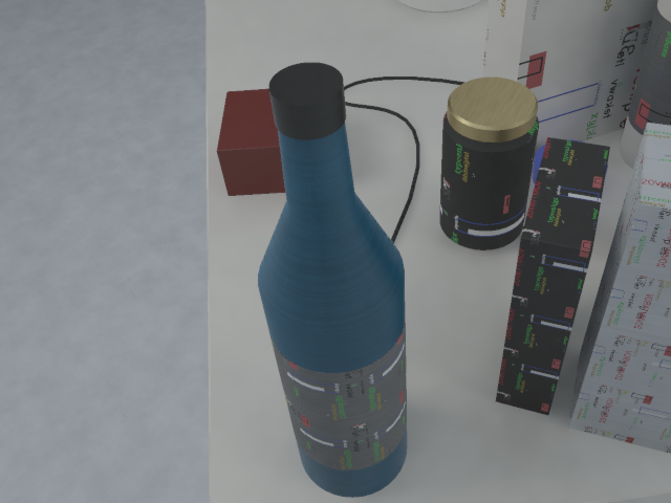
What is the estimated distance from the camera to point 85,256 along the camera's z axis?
165.9 cm

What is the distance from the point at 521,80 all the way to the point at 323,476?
37.5 centimetres

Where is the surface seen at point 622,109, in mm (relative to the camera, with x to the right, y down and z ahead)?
(278, -138, 697)

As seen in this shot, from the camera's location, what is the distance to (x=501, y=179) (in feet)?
1.824

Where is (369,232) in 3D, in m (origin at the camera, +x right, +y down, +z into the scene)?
(0.016, -0.009, 0.339)

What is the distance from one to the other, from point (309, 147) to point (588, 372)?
260 millimetres

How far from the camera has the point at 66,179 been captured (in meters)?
1.855

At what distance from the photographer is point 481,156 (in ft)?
1.774

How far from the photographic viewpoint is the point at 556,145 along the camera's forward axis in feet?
1.460

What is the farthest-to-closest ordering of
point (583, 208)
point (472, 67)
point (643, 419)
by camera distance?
point (472, 67) > point (643, 419) > point (583, 208)

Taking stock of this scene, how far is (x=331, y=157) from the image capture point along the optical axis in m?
0.299

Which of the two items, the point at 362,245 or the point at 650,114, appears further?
the point at 650,114

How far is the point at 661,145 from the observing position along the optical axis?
371 mm

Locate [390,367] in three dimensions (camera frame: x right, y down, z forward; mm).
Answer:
(30, 63, 390)

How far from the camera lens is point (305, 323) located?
1.134 ft

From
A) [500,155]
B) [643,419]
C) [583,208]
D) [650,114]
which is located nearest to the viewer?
[583,208]

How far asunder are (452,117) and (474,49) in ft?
1.086

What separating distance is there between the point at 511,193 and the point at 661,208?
0.230m

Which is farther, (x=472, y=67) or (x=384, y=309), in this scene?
(x=472, y=67)

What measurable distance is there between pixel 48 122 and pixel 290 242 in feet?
6.278

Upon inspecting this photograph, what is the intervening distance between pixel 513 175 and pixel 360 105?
26.4 cm

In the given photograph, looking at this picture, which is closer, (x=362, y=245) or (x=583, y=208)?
(x=362, y=245)

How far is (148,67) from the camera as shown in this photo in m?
2.190
